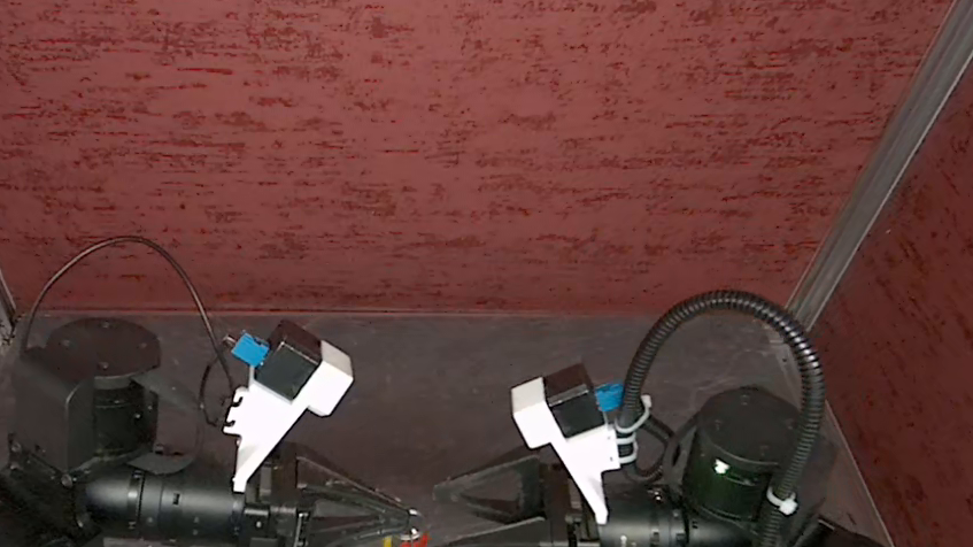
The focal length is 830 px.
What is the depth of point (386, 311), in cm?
127.4
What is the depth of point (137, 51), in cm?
95.0
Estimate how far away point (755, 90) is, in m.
0.993
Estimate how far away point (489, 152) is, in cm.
104.7
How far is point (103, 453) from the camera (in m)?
0.435
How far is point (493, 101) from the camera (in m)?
0.995
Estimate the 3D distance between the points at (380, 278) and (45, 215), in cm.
47.3
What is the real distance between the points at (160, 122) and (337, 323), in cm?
38.4
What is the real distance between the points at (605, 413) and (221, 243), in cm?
79.0
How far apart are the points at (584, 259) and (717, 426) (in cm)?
76.2
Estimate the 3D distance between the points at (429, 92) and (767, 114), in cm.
41.8
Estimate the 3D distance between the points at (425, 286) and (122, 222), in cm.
44.0
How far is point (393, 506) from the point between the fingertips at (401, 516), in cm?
1.2
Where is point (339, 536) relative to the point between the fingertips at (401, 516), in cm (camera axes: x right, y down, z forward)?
-3.8, 1.0, -0.9
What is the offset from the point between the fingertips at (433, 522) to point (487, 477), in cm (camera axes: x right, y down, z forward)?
3.8, -2.9, 1.2
